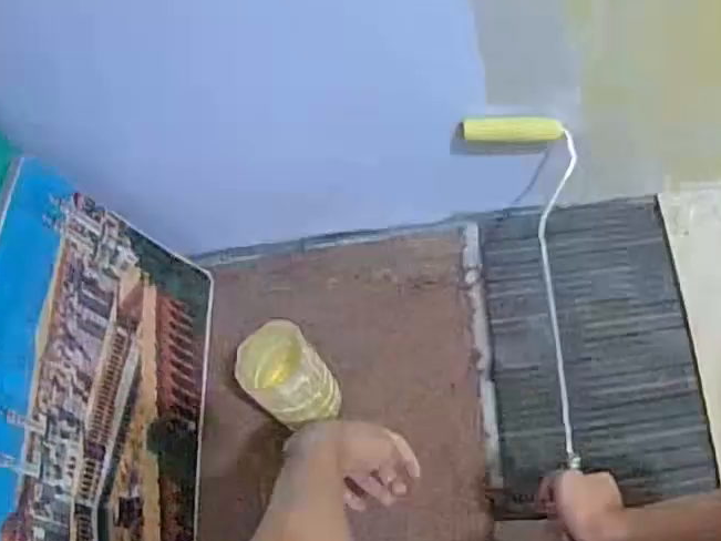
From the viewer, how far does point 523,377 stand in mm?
821

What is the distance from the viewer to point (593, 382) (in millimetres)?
771

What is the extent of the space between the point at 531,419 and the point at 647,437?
14.3 cm

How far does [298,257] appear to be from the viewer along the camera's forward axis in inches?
39.21

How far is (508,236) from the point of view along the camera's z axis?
0.922 m

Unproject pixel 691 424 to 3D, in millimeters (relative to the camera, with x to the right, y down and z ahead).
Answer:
(385, 181, 716)

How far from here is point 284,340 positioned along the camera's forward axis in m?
0.762

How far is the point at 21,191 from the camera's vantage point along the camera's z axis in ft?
2.437

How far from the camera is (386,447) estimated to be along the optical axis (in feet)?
2.127

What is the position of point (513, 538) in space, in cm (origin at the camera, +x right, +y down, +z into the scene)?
(17.0, 30.7, 72.3)

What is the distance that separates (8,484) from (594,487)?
1.862 ft

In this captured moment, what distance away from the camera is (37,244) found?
0.733m

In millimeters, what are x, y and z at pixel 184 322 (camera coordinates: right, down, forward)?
(-249, 72, 936)

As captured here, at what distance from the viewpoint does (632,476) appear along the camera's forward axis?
2.284 ft
